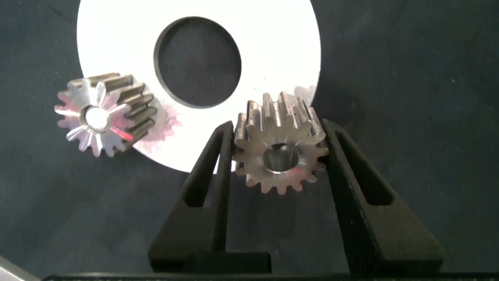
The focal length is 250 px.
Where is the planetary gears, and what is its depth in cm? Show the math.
Pixel: (279, 153)
Opposite edges: (277, 191), (285, 93)
Apparent size = sqrt((285 - 277)^2 + (191 - 93)^2) = 98 px
Physical size ≈ 4.6 cm
Distance = focal length * physical size / apparent size = 250 * 4.6 / 98 = 11.7 cm
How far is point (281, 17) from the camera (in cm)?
13.1
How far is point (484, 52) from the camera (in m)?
0.138
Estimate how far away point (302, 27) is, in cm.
13.2
